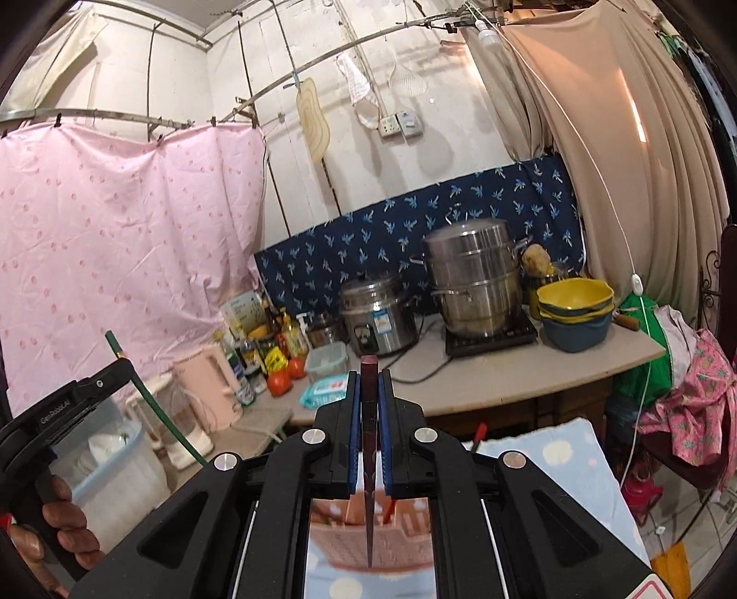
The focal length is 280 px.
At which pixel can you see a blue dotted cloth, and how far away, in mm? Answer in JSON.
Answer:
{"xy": [567, 447], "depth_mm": 388}

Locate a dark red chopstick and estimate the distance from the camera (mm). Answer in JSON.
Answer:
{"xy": [370, 443], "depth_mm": 114}

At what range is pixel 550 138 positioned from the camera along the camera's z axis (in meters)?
0.80

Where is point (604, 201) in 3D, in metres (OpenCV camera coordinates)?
(0.833, -0.388, 0.707)

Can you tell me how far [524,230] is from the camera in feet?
3.17

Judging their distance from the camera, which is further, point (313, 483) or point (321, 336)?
point (321, 336)

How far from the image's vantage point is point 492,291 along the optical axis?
73.1cm

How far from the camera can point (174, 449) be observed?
0.56m

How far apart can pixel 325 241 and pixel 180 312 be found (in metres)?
0.66

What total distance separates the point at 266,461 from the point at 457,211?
1092 millimetres

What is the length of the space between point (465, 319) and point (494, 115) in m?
0.92

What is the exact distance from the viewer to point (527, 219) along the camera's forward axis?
0.93m

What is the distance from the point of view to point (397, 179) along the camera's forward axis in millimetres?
1136

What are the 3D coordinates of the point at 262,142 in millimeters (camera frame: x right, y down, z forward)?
(-537, -831, 1167)

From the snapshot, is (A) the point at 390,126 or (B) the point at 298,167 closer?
(A) the point at 390,126

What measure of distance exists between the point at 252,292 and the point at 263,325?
183mm

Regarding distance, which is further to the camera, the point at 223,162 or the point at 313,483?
the point at 223,162

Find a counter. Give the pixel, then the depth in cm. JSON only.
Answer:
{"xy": [507, 369], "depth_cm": 67.0}

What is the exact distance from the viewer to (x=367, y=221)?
111.1 centimetres

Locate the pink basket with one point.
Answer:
(406, 521)

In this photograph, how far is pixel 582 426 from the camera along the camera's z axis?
0.42 meters
